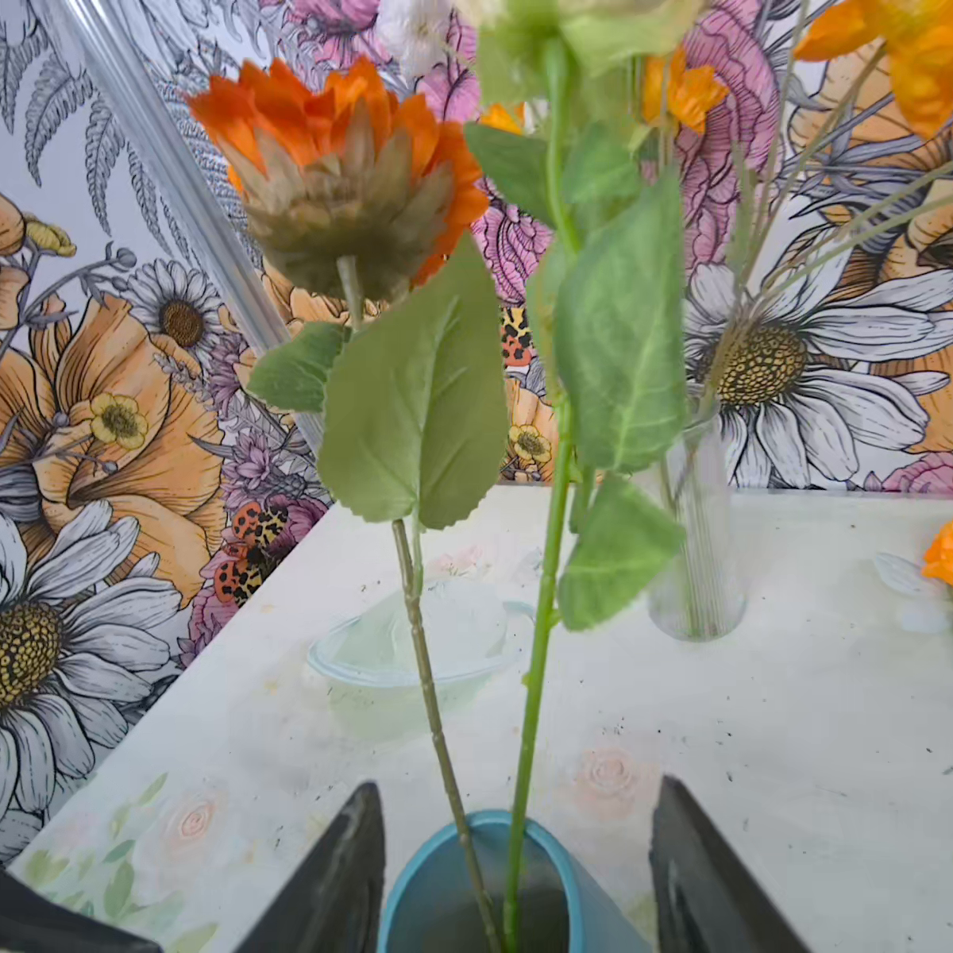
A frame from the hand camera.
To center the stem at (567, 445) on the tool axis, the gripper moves 11 millimetres right and 40 millimetres up.
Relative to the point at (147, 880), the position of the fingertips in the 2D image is higher.
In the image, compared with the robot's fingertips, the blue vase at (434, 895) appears lower.
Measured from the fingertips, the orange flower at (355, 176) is 164 millimetres away.
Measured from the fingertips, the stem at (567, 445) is 72 millimetres away.
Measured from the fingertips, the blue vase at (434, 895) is 135 millimetres away.
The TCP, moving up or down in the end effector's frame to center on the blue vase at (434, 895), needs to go 121 millimetres down.
